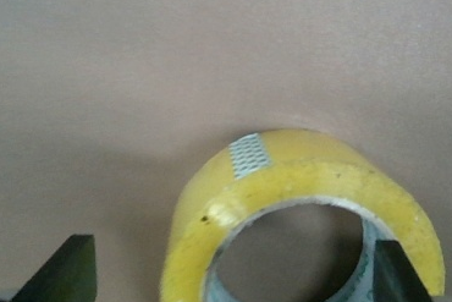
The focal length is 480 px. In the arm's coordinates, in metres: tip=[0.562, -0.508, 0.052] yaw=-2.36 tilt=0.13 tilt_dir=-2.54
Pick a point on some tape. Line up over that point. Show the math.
Tape: at (237, 210)
Going straight down, the gripper lands at: (233, 251)
Gap right in the image ≈ 0.002 m
Gap up in the image ≈ 0.016 m
Image right, in the arm's axes = (cos(yaw), sin(yaw)) = (cos(-2.36), sin(-2.36)) = (-0.710, -0.704)
Image up, in the arm's axes = (-sin(yaw), cos(yaw)) = (0.704, -0.710)
Move = gap right × image right + gap up × image up = 0.002 × (-0.710, -0.704) + 0.016 × (0.704, -0.710) = (0.010, -0.013) m
Goal = tip + move = (0.562, -0.508) + (0.010, -0.013) = (0.572, -0.521) m
Length of the move = √(0.010² + (-0.013)²) = 0.016 m
Lined up already (within 0.02 m)? 0.016 < 0.02, so yes
